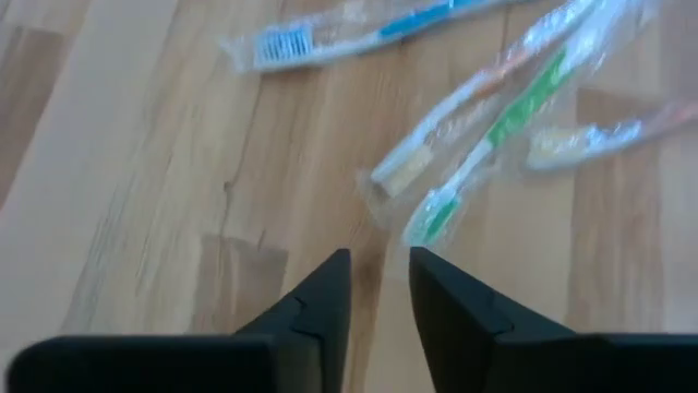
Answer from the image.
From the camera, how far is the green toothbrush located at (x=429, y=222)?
16.4 cm.
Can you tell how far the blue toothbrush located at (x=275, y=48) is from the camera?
17.2 cm.
